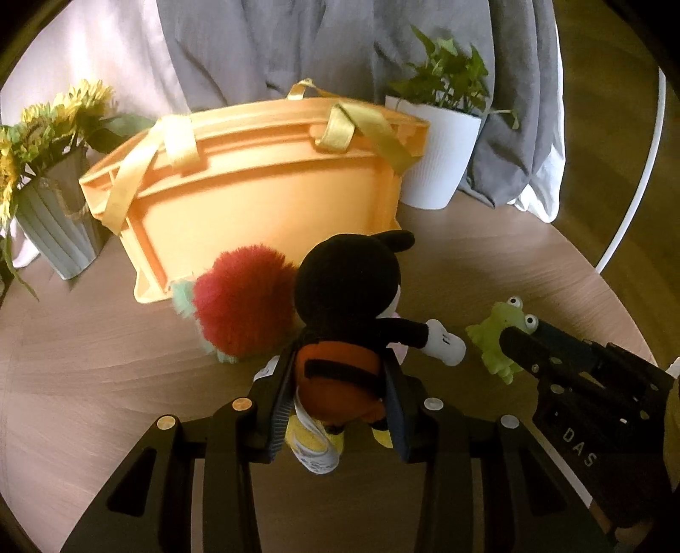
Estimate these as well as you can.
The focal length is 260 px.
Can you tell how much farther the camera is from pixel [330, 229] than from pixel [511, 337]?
4.2 inches

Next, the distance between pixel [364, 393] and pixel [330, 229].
6.8 inches

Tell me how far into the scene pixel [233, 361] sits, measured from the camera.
7.0 inches

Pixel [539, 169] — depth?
13.9 inches

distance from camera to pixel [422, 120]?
7.2 inches

